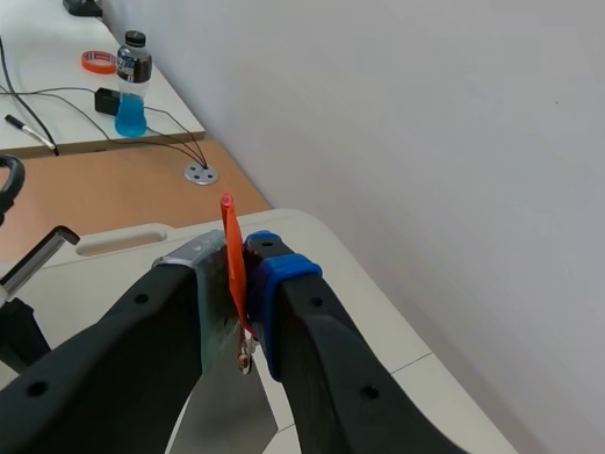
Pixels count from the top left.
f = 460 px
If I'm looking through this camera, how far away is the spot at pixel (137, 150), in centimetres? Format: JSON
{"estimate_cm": 98.0}
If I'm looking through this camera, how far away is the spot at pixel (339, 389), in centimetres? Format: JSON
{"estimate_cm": 6.6}
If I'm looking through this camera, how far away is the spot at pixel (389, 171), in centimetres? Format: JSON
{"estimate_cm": 71.2}
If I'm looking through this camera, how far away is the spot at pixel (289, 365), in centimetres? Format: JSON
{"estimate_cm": 9.5}
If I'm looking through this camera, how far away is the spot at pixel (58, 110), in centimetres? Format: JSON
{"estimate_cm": 97.4}
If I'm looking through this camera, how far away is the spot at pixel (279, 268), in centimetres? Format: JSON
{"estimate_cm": 10.1}
